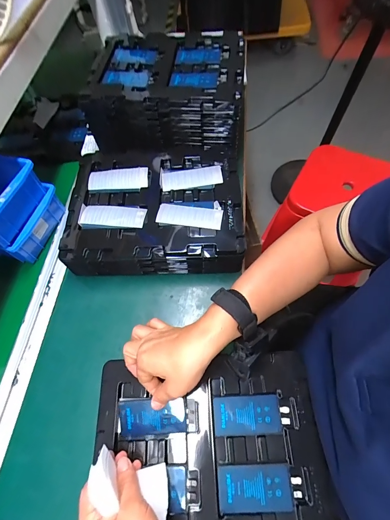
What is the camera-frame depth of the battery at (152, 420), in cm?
35.2
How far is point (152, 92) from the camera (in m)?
0.497
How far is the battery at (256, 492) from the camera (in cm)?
32.3
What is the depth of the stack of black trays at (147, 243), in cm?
47.9
